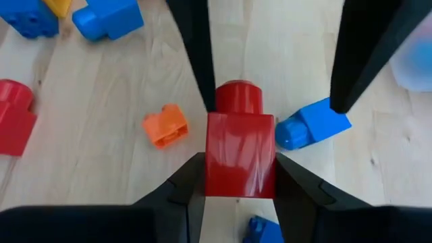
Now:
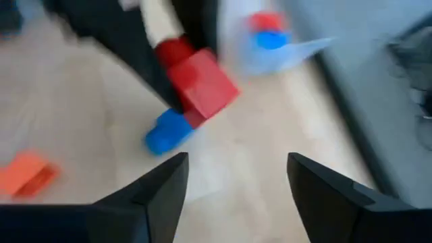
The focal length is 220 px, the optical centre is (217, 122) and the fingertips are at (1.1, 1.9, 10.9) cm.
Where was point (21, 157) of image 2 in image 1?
[170, 109]
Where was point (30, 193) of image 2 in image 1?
[163, 144]
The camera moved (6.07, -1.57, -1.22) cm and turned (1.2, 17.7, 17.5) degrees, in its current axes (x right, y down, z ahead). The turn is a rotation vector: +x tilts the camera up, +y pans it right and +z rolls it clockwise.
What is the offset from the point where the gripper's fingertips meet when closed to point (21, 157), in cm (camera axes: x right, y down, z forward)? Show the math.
In image 1: (170, 109)
Lens distortion: small
Corrected for the turn = (170, 109) rotated by (-1.2, -17.7, -17.5) degrees = (91, 140)
Shift in x = 91 - 21 = 70 px
Pixels from centre = 91 - 217 = -126 px
Depth = (focal length * move right - pixels from centre * move ahead) / shift = (220 * 6.07 - (-126) * (-1.22)) / 70 = (1335.4 - 153.72) / 70 = 1181.68 / 70 = 16.9 cm
Right of the camera ~ -15.3 cm
Down from the camera ~ 2.8 cm
From the fingertips = (right, down, depth) - fingertips = (-15.3, 2.8, 16.9) - (1.1, 1.9, 10.9) = (-16.4, 0.9, 6.0) cm
Between the fingers? no
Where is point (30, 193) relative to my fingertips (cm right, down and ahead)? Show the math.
In image 1: (163, 144)
Lens distortion: small
Corrected for the turn = (163, 144) rotated by (-1.2, -17.7, -17.5) degrees = (95, 180)
Shift in x = 95 - 30 = 65 px
Pixels from centre = 95 - 217 = -122 px
Depth = (focal length * move right - pixels from centre * move ahead) / shift = (220 * 6.07 - (-122) * (-1.22)) / 65 = (1335.4 - 148.84) / 65 = 1186.56 / 65 = 18.3 cm
Right of the camera ~ -15.7 cm
Down from the camera ~ 6.0 cm
From the fingertips = (right, down, depth) - fingertips = (-15.7, 6.0, 18.3) - (1.1, 1.9, 10.9) = (-16.8, 4.1, 7.4) cm
Between the fingers? no
